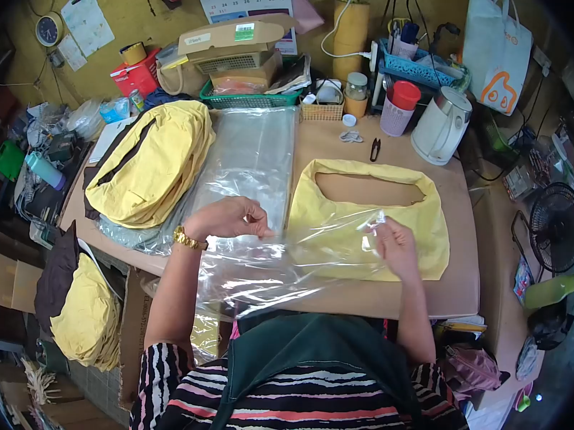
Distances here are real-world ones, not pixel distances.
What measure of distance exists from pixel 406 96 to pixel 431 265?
16.54 inches

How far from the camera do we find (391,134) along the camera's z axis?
1.933ft

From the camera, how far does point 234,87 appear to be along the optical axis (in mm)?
595

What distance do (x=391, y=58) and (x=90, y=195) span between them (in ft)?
2.968

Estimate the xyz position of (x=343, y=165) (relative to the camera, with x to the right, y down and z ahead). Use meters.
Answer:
(0.134, -0.117, 0.498)

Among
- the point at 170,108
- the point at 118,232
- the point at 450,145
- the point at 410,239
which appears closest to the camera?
the point at 410,239

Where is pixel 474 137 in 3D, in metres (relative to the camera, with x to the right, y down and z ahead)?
(0.755, -0.310, 0.601)

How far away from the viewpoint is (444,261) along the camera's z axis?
401 millimetres

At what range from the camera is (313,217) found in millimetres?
468

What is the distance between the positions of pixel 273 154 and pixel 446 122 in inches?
18.80

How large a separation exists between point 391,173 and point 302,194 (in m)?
0.225

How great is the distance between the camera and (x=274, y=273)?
1.284 ft

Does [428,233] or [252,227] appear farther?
[428,233]

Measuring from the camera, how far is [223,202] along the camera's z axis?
31.2cm

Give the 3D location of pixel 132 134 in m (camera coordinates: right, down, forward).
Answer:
(-0.473, -0.253, 0.526)

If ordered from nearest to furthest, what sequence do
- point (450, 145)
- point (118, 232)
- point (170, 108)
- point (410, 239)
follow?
point (410, 239), point (450, 145), point (118, 232), point (170, 108)

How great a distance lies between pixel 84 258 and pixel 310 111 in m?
0.911

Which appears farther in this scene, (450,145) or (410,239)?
(450,145)

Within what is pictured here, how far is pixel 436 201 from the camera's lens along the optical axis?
0.450m

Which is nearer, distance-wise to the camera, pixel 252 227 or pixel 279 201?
pixel 252 227

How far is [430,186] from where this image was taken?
18.24 inches

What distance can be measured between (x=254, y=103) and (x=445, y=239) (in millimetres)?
665

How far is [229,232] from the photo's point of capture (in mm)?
312
